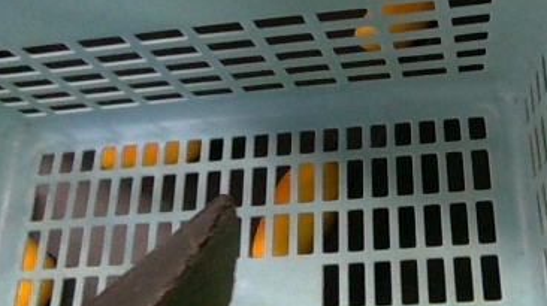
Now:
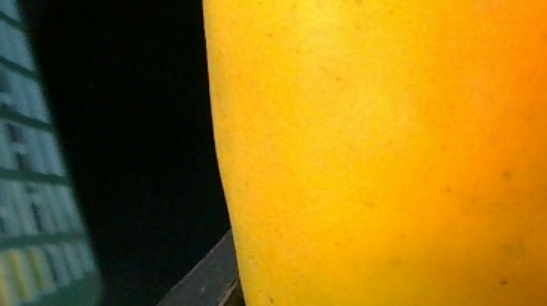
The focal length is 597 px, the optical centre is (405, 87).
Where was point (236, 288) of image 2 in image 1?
on the gripper
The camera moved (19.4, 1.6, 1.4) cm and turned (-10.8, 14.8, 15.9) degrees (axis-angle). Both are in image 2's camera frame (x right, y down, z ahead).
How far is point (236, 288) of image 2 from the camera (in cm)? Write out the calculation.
In image 1: it moves with the camera, so can't triangulate
Estimated depth ~ 7.5 cm
